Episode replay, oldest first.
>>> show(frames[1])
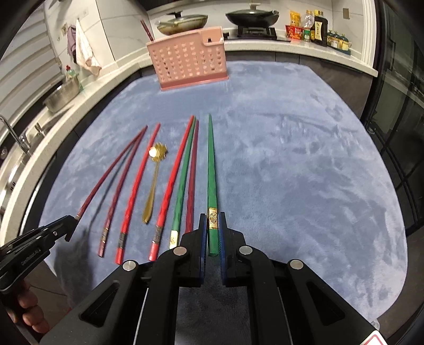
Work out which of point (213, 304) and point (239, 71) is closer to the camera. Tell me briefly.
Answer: Looks like point (213, 304).
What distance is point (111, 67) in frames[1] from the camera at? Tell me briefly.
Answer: Point (111, 67) in frames[1] sits about 62.8 cm away.
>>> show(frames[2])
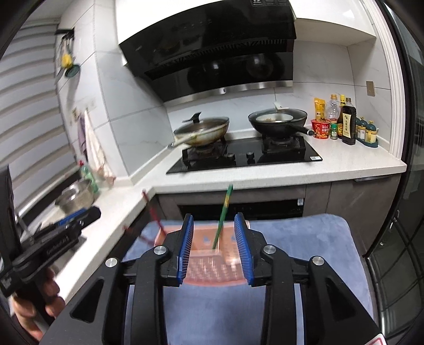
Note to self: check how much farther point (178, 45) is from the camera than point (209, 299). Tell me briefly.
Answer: It's 30.6 cm farther away.
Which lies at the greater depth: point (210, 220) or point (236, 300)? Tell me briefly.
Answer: Point (210, 220) lies farther out.
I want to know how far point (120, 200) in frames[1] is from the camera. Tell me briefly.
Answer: About 20.2 cm from the camera.
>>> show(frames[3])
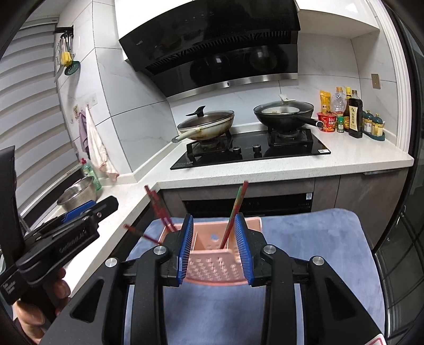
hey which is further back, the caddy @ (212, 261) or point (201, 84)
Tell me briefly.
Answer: Point (201, 84) is farther.
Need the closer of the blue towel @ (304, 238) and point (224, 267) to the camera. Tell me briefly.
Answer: Pretty sure it's point (224, 267).
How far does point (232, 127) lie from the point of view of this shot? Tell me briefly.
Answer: Roughly 109.3 cm.
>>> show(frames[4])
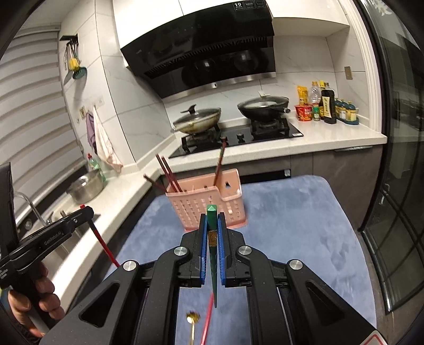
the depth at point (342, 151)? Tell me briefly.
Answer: 62.6 cm from the camera.
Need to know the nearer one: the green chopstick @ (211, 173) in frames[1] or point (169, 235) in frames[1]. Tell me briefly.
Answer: Point (169, 235) in frames[1], I think.
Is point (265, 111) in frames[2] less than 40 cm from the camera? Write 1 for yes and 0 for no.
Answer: 0
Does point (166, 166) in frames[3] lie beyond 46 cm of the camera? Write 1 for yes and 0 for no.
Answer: 1
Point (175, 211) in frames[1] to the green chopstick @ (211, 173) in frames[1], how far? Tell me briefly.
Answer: About 6.0 cm.
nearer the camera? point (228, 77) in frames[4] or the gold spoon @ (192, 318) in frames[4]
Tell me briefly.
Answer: It's the gold spoon @ (192, 318) in frames[4].
